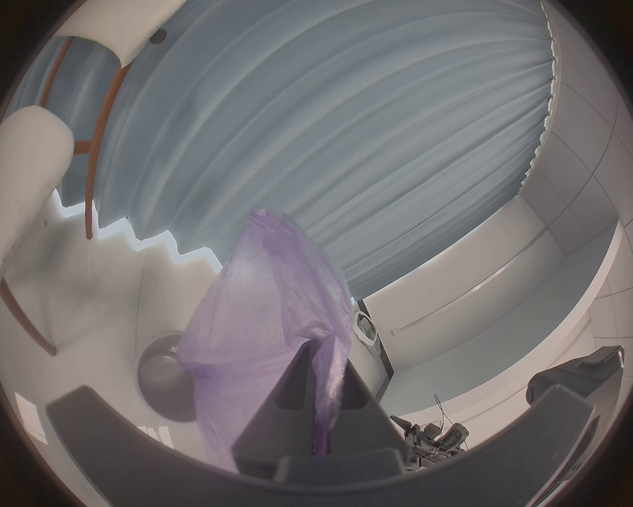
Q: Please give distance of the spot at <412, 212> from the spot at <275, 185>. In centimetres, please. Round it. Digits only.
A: 86
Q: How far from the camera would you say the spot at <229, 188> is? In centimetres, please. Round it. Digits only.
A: 50
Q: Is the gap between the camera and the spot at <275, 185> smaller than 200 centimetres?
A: yes
